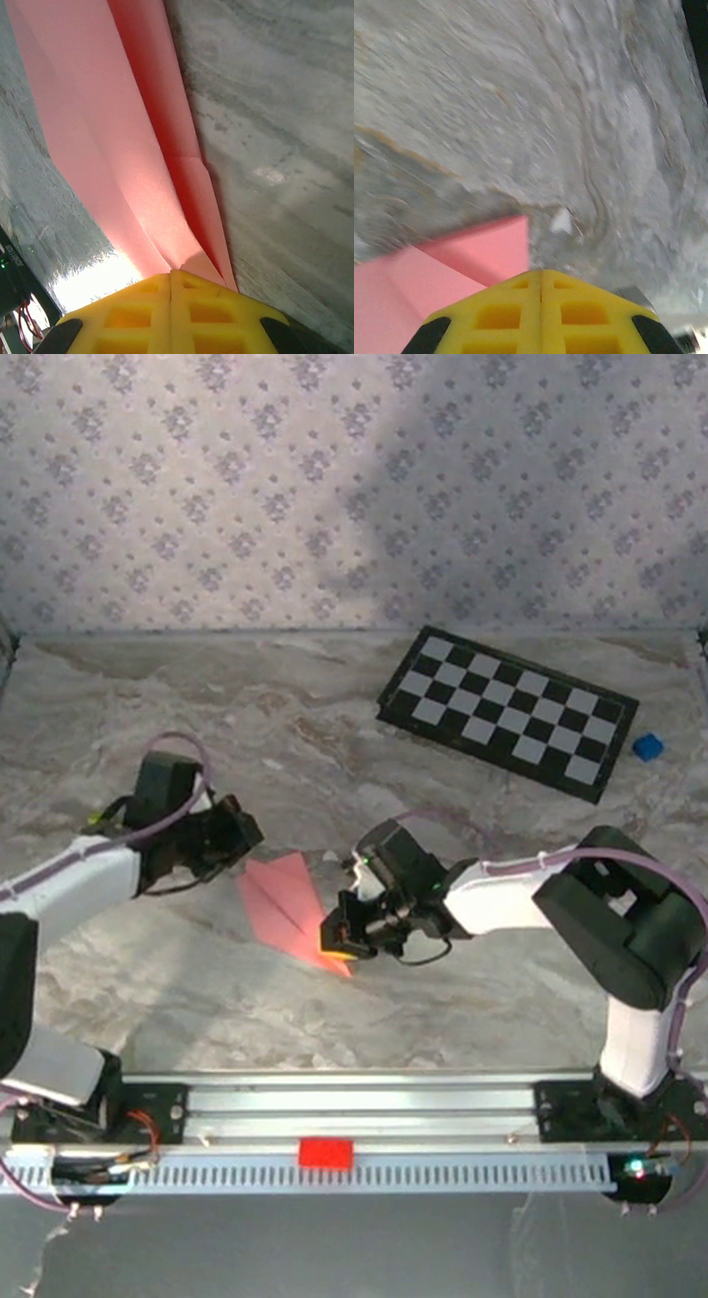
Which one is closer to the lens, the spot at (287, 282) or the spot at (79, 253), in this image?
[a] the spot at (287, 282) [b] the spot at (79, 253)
a

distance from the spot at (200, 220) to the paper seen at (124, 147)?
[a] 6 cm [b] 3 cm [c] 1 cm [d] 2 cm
b

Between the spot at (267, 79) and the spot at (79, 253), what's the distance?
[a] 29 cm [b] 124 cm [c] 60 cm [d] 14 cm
d

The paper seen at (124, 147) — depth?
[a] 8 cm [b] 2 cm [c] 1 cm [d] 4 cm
a

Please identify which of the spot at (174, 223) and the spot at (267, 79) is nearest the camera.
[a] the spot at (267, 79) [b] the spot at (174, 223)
a

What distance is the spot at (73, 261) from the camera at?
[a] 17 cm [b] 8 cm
a

